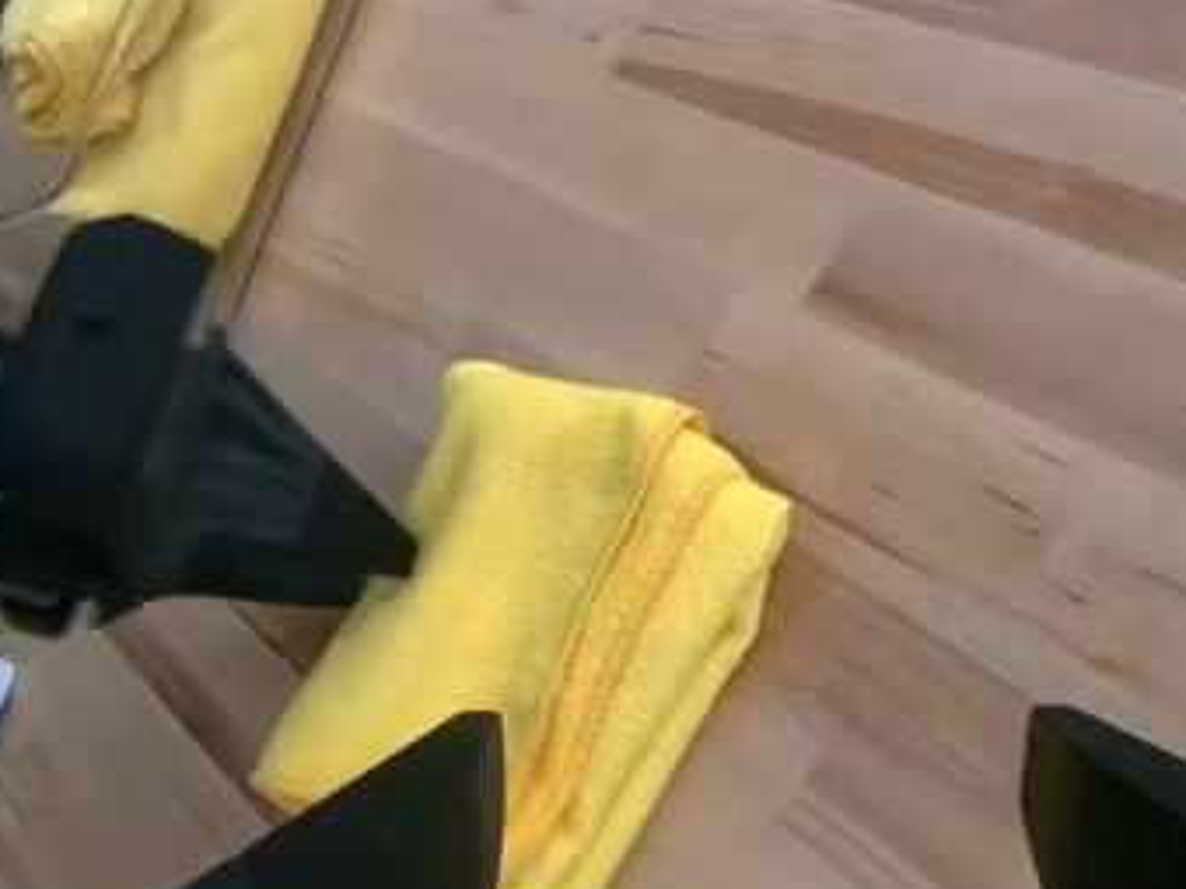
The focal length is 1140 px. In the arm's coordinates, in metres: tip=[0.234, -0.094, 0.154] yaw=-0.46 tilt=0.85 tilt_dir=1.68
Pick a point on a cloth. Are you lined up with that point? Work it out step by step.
Cloth: pixel (169, 173)
Spot straight below the gripper: (1117, 860)
Offset right in the picture ~ -0.303 m
Offset up in the picture ~ 0.260 m
Picture right, in the arm's axes = (cos(yaw), sin(yaw)) = (cos(-0.46), sin(-0.46)) = (0.896, -0.444)
Picture up, in the arm's axes = (-sin(yaw), cos(yaw)) = (0.444, 0.896)
Move = offset right * picture right + offset up * picture up = -0.303 * (0.896, -0.444) + 0.260 * (0.444, 0.896) = (-0.156, 0.367) m
Goal = tip + move = (0.234, -0.094) + (-0.156, 0.367) = (0.078, 0.273) m
Length of the move = sqrt((-0.156)**2 + 0.367**2) = 0.399 m
Lined up (within 0.02 m)? 0.399 >= 0.02, so no
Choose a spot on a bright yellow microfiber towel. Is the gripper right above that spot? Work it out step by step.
Bright yellow microfiber towel: pixel (572, 614)
Spot straight below the gripper: (1117, 860)
Offset right in the picture ~ -0.125 m
Offset up in the picture ~ 0.066 m
Picture right, in the arm's axes = (cos(yaw), sin(yaw)) = (cos(-0.46), sin(-0.46)) = (0.896, -0.444)
Picture up, in the arm's axes = (-sin(yaw), cos(yaw)) = (0.444, 0.896)
Move = offset right * picture right + offset up * picture up = -0.125 * (0.896, -0.444) + 0.066 * (0.444, 0.896) = (-0.083, 0.115) m
Goal = tip + move = (0.234, -0.094) + (-0.083, 0.115) = (0.151, 0.021) m
Length of the move = sqrt((-0.083)**2 + 0.115**2) = 0.142 m
Lined up (within 0.02 m)? 0.142 >= 0.02, so no
